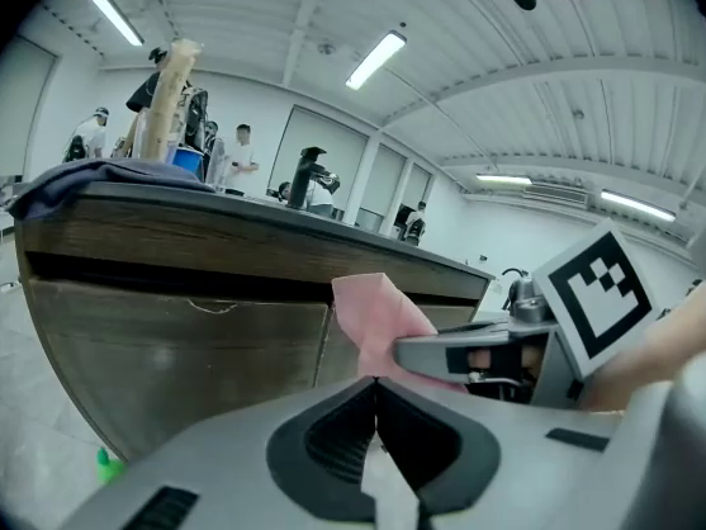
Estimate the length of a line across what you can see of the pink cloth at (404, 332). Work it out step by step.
Physical size ≈ 7.6 cm
Opposite edges: (360, 353), (429, 321)
Size in pixels = √((429 − 360)² + (353 − 321)²) = 76 px
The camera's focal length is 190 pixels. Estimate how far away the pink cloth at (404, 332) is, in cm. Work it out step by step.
Depth = focal length × physical size / size in pixels = 190 × 7.6 / 76 = 19.0 cm
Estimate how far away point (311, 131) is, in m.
2.795
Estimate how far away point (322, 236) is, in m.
0.184
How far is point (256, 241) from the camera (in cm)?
15.4
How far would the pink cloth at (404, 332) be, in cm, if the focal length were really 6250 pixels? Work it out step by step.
Depth = focal length × physical size / size in pixels = 6250 × 7.6 / 76 = 625.0 cm
